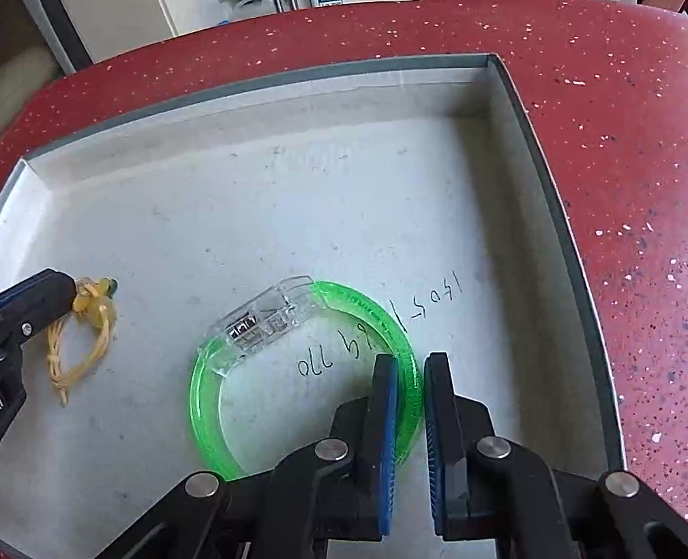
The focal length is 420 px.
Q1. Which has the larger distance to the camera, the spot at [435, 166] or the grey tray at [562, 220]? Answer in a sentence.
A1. Given the spot at [435, 166] and the grey tray at [562, 220], the farther one from the lens is the spot at [435, 166].

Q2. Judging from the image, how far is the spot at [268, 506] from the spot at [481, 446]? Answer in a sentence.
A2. The actual distance between the spot at [268, 506] and the spot at [481, 446] is close to 40 mm.

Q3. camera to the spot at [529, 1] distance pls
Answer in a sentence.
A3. The camera sees the spot at [529, 1] at a depth of 248 mm.

